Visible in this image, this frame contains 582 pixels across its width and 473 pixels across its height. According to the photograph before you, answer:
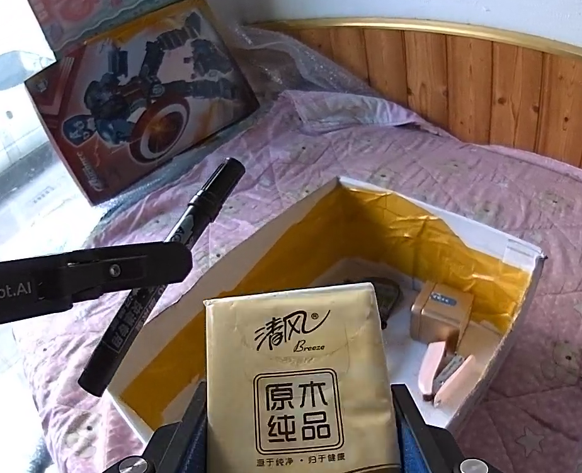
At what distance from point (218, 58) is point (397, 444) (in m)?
0.892

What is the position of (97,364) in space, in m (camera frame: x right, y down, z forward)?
(-0.086, 0.054, 0.149)

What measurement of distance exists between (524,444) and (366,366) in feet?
0.899

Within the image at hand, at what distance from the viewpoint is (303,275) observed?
422 millimetres

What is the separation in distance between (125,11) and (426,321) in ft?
2.785

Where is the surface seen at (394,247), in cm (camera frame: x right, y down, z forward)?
(11.0, 1.1, 40.4)

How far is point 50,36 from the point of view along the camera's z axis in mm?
657

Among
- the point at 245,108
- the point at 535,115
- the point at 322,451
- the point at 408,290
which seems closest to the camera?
the point at 322,451

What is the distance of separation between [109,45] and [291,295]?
32.18 inches

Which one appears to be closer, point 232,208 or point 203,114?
point 232,208

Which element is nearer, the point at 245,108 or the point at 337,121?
the point at 337,121

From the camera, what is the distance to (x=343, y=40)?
770 millimetres

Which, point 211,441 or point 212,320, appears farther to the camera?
point 212,320

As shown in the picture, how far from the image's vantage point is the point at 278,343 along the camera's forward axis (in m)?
0.105

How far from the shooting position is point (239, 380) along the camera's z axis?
0.100 metres

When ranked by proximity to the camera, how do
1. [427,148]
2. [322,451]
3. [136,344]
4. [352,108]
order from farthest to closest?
1. [352,108]
2. [427,148]
3. [136,344]
4. [322,451]

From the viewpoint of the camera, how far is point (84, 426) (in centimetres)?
33.8

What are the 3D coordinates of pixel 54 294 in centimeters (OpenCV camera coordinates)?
(-7.4, 1.6, 10.5)

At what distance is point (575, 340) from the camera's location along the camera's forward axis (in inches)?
12.58

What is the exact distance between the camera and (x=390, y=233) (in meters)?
0.398

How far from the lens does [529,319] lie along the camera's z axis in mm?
355

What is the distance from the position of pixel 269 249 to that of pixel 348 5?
62.4cm

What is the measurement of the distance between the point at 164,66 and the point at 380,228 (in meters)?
0.632
